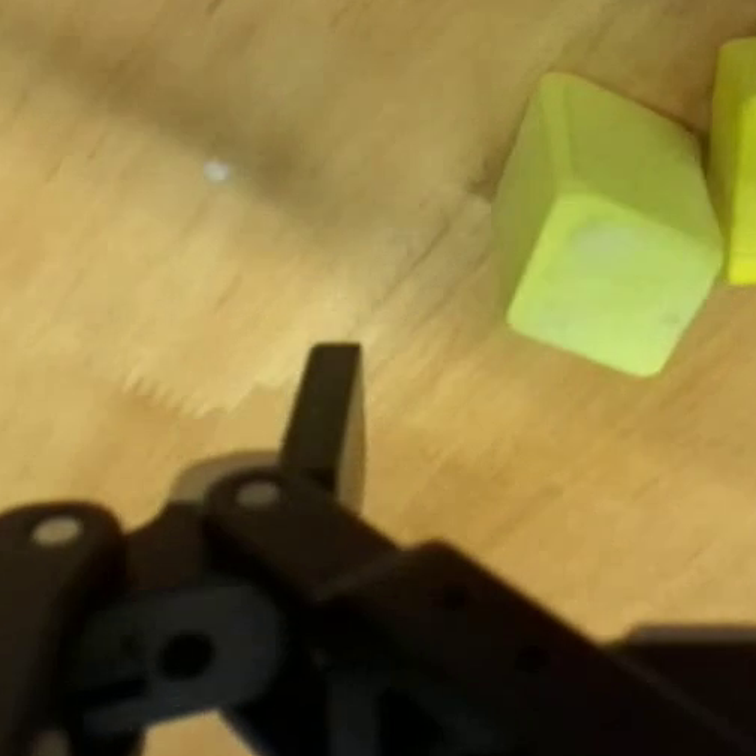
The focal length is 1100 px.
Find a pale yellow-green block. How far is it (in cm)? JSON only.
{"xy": [604, 207], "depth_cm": 15.5}
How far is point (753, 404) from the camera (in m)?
0.235
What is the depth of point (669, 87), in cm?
18.0
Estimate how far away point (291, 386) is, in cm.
22.6
